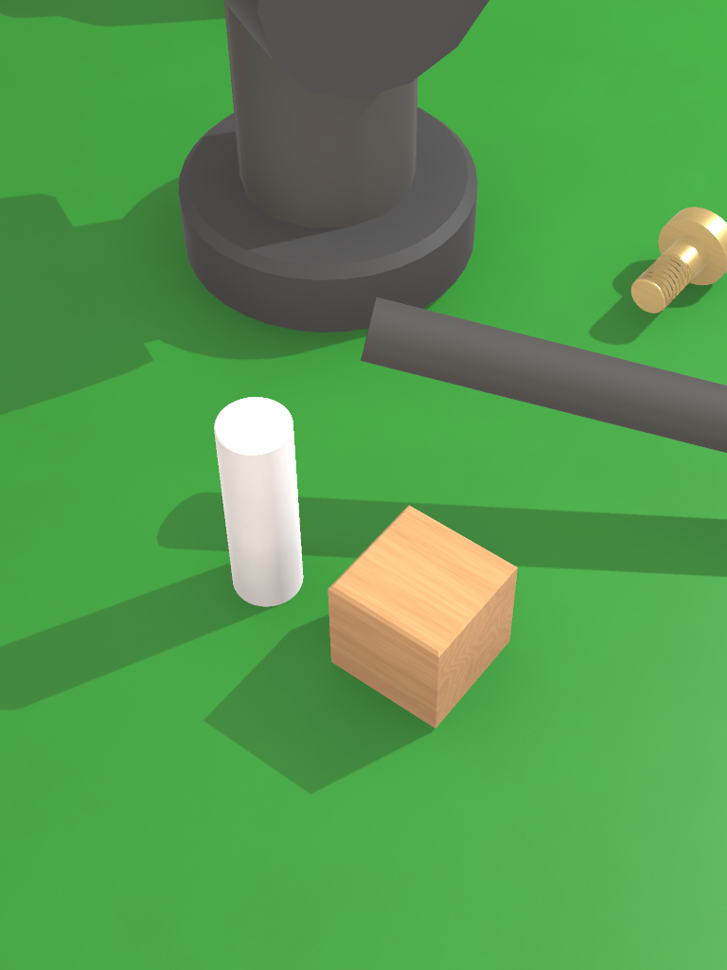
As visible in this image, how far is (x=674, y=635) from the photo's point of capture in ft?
1.691

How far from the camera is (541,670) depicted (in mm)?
507

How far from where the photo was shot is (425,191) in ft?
2.006

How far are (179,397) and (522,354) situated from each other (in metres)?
0.146

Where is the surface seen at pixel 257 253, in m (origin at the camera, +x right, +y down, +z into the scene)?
(-0.040, -0.088, 0.589)

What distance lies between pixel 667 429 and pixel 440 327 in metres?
0.083

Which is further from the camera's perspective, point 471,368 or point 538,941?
point 471,368

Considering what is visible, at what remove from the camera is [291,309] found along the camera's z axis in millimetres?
598

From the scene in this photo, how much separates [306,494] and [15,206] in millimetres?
206

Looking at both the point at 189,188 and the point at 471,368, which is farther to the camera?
the point at 189,188

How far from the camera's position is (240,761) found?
48.6cm

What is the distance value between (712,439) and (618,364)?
0.040 meters

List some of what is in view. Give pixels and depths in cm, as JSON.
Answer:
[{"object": "bolt", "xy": [683, 259], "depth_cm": 60.3}, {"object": "cylinder", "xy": [260, 499], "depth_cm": 48.1}]

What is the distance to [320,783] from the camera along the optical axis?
0.480 m

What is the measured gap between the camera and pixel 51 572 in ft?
1.755

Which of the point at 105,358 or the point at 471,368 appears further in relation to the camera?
the point at 105,358

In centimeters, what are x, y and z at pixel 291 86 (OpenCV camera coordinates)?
(-2.6, -14.1, 55.1)

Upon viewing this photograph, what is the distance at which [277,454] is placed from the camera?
1.539ft
